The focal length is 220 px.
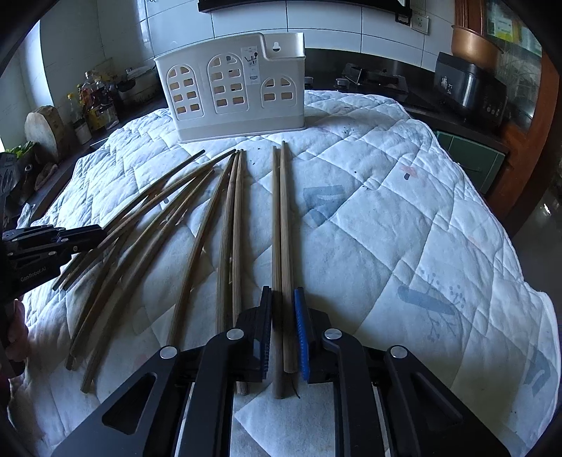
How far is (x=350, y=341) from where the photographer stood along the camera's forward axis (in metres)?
0.068

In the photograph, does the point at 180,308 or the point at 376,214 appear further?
the point at 376,214

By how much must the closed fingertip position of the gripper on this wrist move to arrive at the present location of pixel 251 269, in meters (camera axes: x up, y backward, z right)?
(0.017, -0.015, -0.020)

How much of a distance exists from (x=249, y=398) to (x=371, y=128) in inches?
13.72

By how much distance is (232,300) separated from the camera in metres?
0.130

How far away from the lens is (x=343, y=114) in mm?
309

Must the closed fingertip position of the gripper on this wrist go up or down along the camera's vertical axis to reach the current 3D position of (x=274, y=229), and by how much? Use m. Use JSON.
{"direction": "up", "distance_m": 0.044}

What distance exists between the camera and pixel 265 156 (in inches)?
9.07

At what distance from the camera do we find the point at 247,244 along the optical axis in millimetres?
157

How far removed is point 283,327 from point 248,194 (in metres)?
0.124

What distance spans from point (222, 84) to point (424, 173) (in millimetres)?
266

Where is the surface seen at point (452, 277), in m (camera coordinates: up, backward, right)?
(-0.029, -0.126, 0.133)

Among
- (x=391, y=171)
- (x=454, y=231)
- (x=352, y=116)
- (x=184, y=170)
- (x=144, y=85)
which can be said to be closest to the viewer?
(x=454, y=231)

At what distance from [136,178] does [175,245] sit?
15.6cm

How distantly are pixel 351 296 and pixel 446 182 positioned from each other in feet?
0.641

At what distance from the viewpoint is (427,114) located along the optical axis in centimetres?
43.0

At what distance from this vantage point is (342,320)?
119 millimetres

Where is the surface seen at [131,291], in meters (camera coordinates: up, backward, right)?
(-0.040, -0.132, -0.113)

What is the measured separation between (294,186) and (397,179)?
11.0 cm

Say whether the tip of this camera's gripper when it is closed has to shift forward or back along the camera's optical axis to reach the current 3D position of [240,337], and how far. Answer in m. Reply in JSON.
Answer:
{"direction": "back", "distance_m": 0.056}

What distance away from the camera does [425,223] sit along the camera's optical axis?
159 mm

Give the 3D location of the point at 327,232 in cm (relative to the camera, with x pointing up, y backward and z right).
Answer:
(0.6, -16.0, 3.6)

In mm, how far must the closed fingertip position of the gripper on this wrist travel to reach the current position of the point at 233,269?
37

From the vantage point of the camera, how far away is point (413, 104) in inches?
18.37

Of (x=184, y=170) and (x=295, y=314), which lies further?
(x=184, y=170)

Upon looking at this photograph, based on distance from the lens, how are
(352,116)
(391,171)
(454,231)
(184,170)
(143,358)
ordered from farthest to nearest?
(352,116) → (184,170) → (391,171) → (454,231) → (143,358)

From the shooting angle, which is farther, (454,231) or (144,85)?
(144,85)
